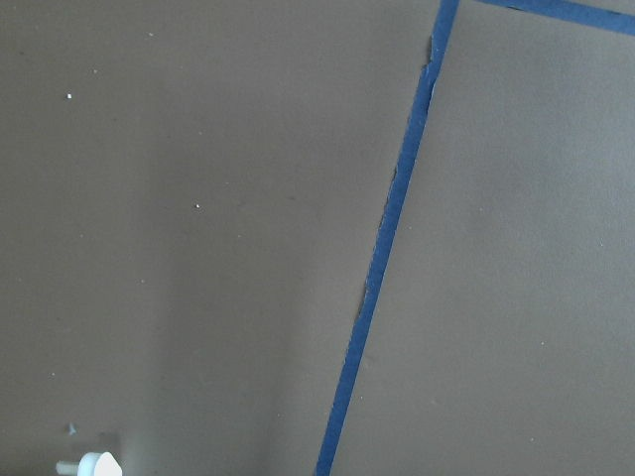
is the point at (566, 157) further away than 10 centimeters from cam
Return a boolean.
True
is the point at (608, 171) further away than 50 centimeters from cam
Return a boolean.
False
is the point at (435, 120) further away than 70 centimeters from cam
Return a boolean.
False
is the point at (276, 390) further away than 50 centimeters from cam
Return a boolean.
False
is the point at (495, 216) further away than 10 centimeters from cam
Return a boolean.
True
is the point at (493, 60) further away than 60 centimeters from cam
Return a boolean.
False
